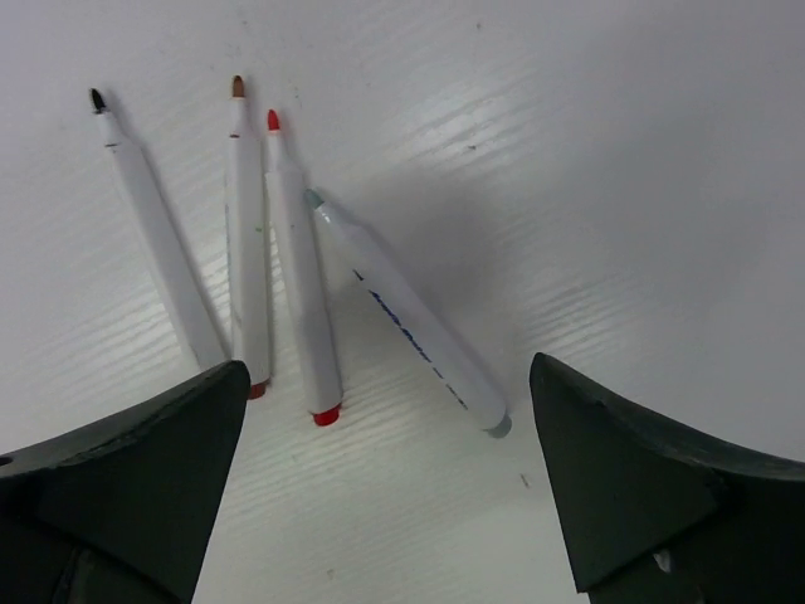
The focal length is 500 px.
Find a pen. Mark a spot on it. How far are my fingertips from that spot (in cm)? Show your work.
Where the fingertips would meet: at (387, 370), depth ≈ 14.9 cm
Pen: at (135, 185), depth ≈ 17.3 cm
Ahead = object depth - fingertip depth = 17.3 - 14.9 = 2.4 cm
Right of the fingertips ≈ -9.0 cm
Down from the fingertips ≈ -6.1 cm
Total distance = sqrt(ahead^2 + right^2 + down^2) = sqrt(2.4^2 + (-9.0)^2 + (-6.1)^2) = 11.1 cm
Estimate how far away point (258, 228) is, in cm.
17.5
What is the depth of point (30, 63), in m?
0.17
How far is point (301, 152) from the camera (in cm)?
17.1
